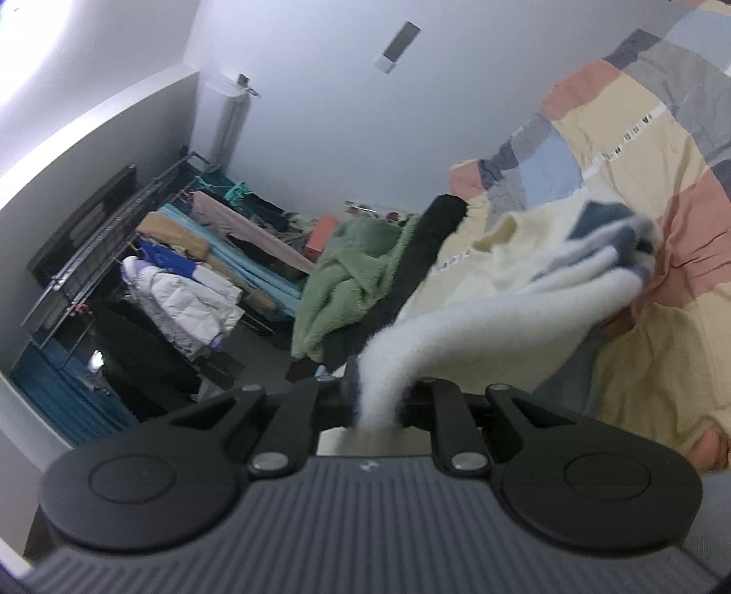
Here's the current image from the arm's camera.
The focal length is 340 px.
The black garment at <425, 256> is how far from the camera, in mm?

It's 953 millimeters away.

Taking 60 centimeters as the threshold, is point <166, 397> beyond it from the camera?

yep

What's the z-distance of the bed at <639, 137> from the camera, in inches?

Depth: 16.0 inches.

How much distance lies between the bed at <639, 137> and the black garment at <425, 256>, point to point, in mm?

653 millimeters or so.

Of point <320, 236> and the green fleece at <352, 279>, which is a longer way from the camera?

Point <320, 236> is farther.

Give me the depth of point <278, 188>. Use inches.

It's about 104.0 inches away.

